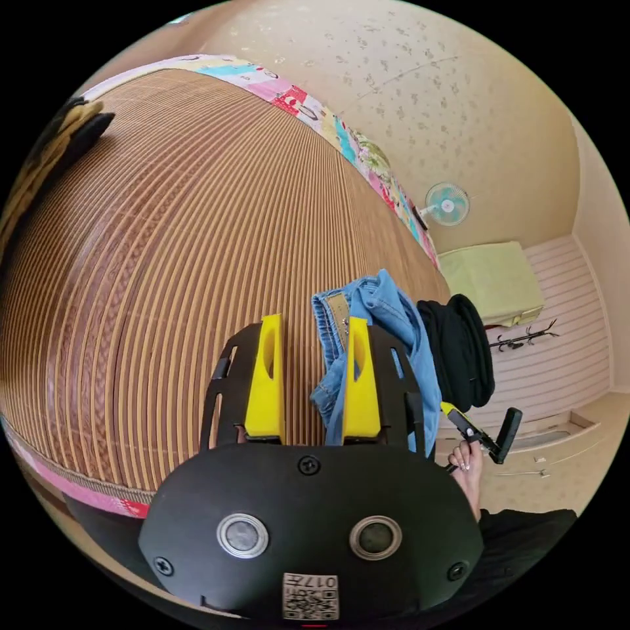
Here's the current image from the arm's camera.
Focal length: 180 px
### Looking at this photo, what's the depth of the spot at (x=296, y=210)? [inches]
10.1 inches.

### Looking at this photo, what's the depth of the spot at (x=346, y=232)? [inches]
13.5 inches.

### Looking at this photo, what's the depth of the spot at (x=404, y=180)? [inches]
43.7 inches.

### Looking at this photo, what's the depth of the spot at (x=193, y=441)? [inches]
4.3 inches.

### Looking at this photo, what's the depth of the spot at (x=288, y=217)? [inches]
9.5 inches.

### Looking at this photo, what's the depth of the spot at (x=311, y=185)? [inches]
12.2 inches.

